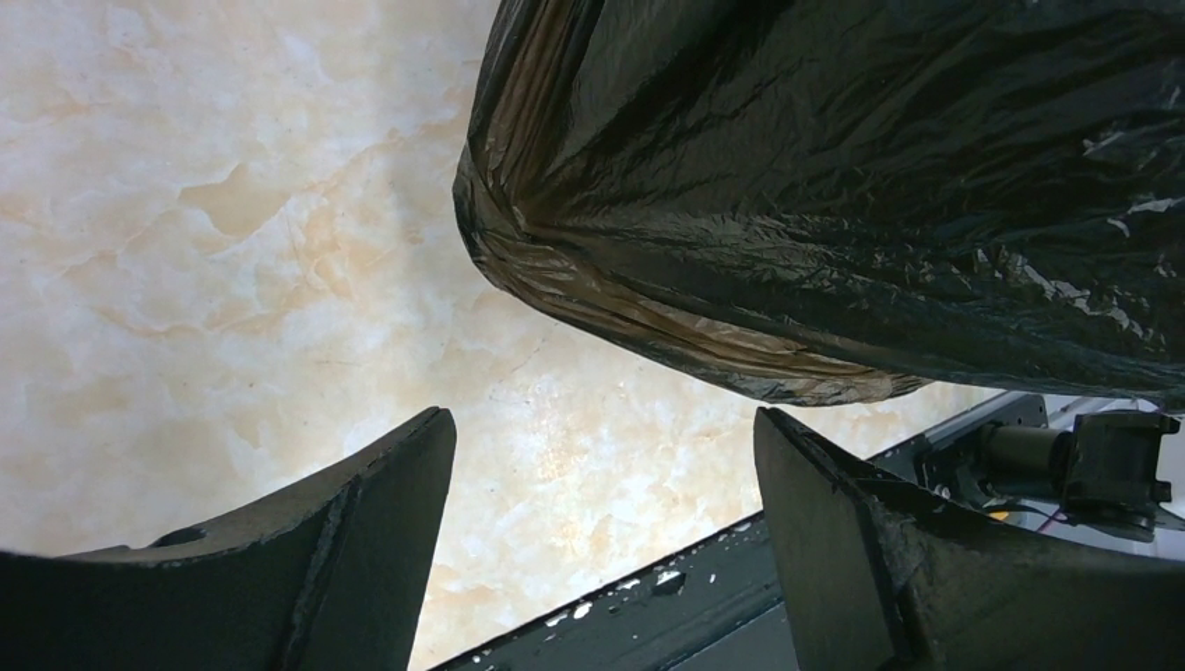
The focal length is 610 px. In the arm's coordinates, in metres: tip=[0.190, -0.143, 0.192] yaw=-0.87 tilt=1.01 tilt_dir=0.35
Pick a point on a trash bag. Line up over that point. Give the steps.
Trash bag: pixel (837, 196)
Spot straight below the gripper: (430, 388)
Error right in the image ≈ 0.018 m
Error up in the image ≈ 0.043 m
Image right, in the arm's axes = (cos(yaw), sin(yaw)) = (cos(-0.87), sin(-0.87)) = (0.645, -0.764)
Image up, in the arm's axes = (-sin(yaw), cos(yaw)) = (0.764, 0.645)
Move = error right * image right + error up * image up = 0.018 * (0.645, -0.764) + 0.043 * (0.764, 0.645) = (0.044, 0.014) m
Goal = tip + move = (0.190, -0.143) + (0.044, 0.014) = (0.234, -0.129) m
Length of the move = sqrt(0.044^2 + 0.014^2) = 0.046 m
Lined up already (within 0.02 m)? 0.046 >= 0.02, so no
